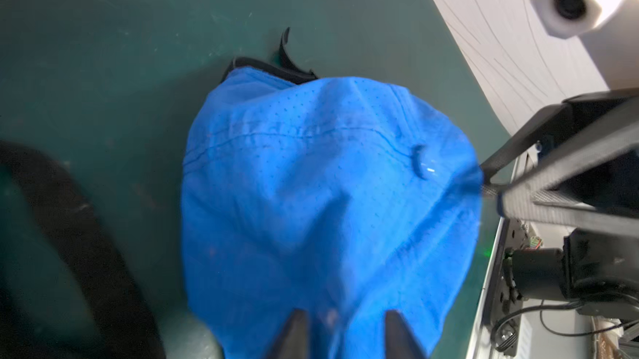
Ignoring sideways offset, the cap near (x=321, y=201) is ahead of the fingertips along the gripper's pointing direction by two centimetres.
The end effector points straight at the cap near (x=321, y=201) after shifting one centimetre left and four centimetres up.
